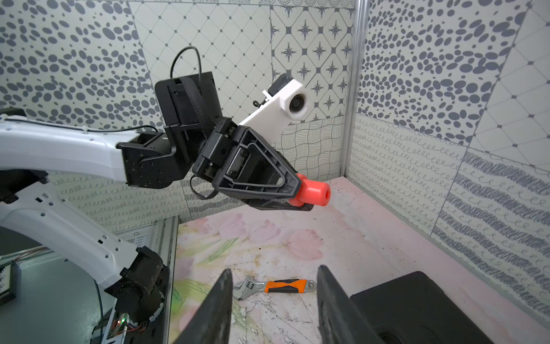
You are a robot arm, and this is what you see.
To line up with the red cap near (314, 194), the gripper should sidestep right.
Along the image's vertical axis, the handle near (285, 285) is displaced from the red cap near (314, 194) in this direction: down.
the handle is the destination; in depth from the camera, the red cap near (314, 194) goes farther
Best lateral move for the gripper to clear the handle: left.
